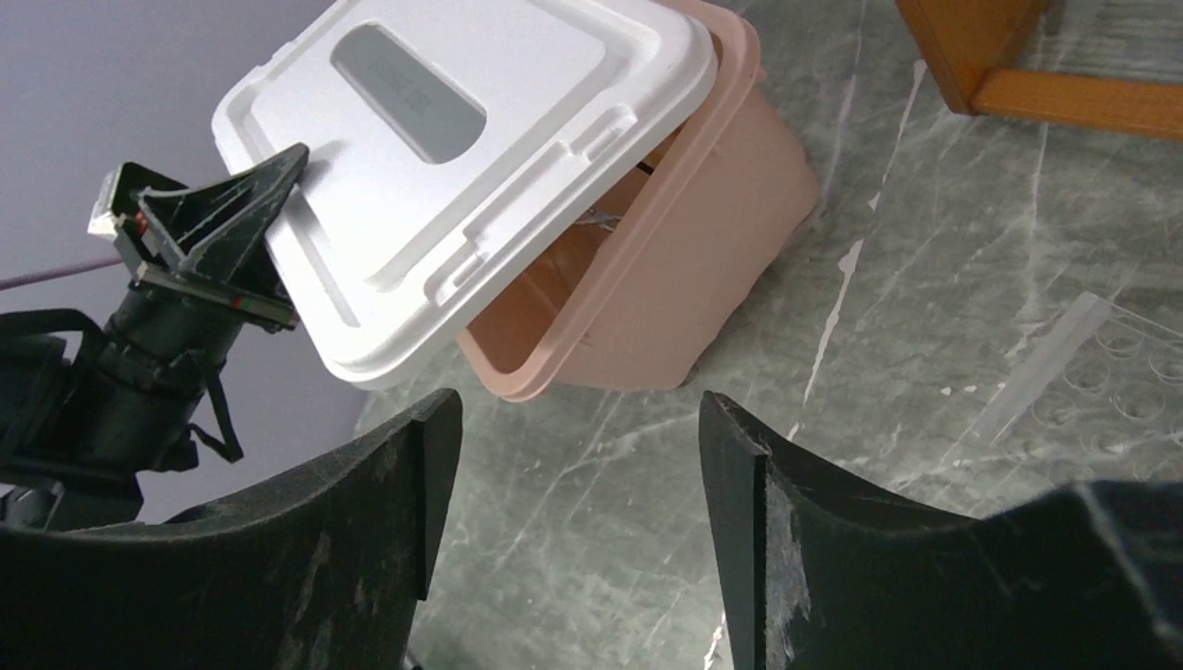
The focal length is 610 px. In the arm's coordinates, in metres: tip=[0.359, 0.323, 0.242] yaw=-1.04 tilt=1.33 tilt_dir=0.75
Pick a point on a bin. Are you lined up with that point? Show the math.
Bin: pixel (671, 265)
Spot straight below the gripper: (887, 492)
Offset right in the image: about -0.054 m
Offset up in the image: about 0.107 m
Image right, in the arm's axes = (cos(yaw), sin(yaw)) = (cos(-1.04), sin(-1.04)) = (0.506, -0.862)
Image up, in the arm's axes = (-sin(yaw), cos(yaw)) = (0.862, 0.506)
Move = offset right * image right + offset up * image up = -0.054 * (0.506, -0.862) + 0.107 * (0.862, 0.506) = (0.065, 0.101) m
New position = tip + move = (0.359, 0.323) + (0.065, 0.101) = (0.424, 0.424) m
Length of the move = sqrt(0.065^2 + 0.101^2) = 0.120 m
Lined up (within 0.02 m)? 0.120 >= 0.02, so no
